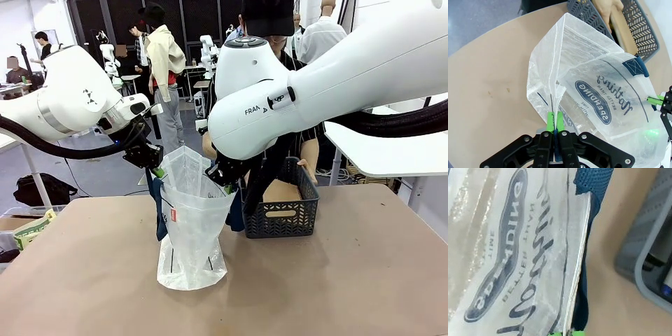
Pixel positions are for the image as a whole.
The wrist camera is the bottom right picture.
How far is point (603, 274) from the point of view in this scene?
14.45 inches

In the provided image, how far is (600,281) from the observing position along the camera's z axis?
1.202ft

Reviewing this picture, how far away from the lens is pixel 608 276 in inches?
14.48

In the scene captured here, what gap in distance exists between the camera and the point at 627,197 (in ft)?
1.23

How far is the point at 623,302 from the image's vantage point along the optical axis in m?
0.37

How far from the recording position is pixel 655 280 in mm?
343

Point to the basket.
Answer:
[659,215]

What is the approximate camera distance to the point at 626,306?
0.37 m

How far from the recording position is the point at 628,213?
372 mm
